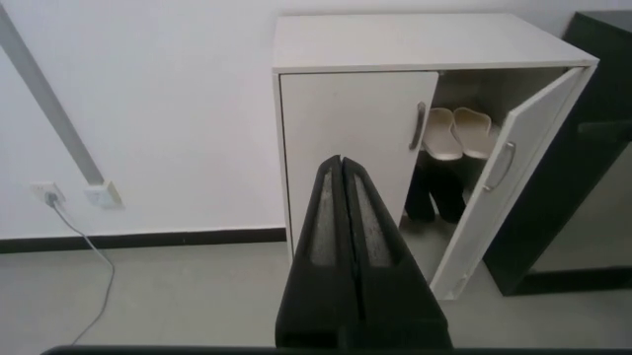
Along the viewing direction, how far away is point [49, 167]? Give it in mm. 838 millimetres.
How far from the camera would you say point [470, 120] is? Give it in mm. Depth: 652 millimetres.
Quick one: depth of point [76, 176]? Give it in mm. Maybe 860 millimetres.
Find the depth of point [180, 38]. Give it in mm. Its depth is about 648 millimetres.
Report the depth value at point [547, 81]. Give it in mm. Close to 544 millimetres.
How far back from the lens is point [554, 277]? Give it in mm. 942 millimetres.
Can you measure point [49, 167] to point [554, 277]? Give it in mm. Just about 1442 millimetres.
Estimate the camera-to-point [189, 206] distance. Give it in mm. Point [189, 206] sits about 966 millimetres away.
